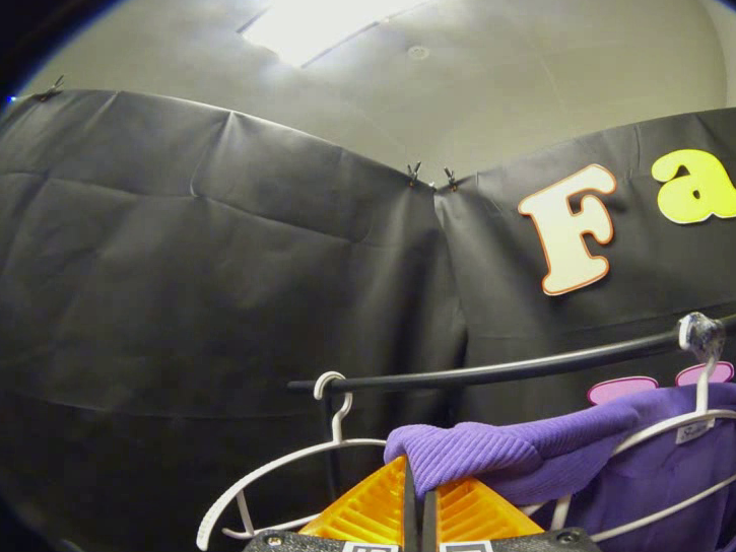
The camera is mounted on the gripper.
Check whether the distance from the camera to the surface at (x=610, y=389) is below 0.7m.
Yes.
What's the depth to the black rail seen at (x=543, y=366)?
Approximately 0.209m.
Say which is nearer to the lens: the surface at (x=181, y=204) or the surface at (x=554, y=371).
The surface at (x=554, y=371).
